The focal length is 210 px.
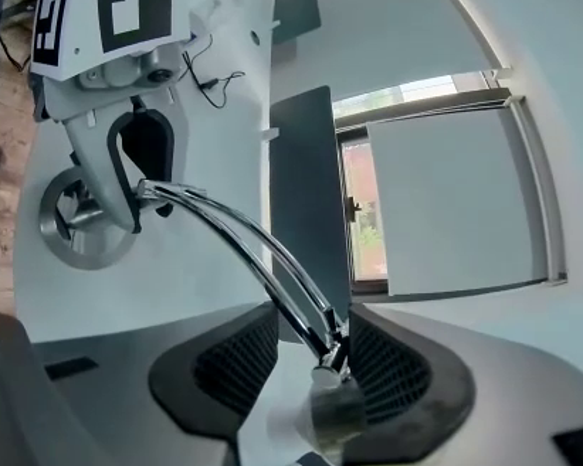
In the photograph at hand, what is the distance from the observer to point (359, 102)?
0.813 meters

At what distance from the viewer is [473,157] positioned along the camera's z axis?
59.5 cm

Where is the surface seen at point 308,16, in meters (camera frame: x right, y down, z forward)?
(0.048, -0.951, 0.664)

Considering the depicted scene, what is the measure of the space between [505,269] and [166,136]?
38.38 inches

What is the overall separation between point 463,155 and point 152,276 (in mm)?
991

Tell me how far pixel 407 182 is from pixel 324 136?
1.244 feet

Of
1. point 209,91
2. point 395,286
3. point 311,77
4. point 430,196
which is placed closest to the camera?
point 209,91

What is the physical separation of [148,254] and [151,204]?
25.6 cm

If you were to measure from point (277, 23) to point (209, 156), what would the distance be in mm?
849

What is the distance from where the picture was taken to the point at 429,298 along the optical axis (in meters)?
0.694

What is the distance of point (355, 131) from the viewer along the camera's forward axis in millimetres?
862

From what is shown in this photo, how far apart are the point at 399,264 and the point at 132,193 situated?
2.658 ft

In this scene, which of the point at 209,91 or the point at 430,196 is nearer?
the point at 209,91

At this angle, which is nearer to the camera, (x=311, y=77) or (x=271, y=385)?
(x=271, y=385)

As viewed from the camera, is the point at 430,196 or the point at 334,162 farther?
the point at 430,196

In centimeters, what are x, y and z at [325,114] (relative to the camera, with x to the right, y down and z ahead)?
(10.1, -37.0, 59.7)

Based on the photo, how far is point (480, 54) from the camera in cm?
49.9

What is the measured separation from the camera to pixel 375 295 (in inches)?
31.94

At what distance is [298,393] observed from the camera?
0.661m

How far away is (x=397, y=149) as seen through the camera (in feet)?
2.402

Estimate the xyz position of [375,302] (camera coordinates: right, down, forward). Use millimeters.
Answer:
(322, 281, 797)

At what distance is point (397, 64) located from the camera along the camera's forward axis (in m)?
0.680

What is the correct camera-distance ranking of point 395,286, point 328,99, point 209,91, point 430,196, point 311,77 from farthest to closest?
point 311,77
point 395,286
point 430,196
point 328,99
point 209,91
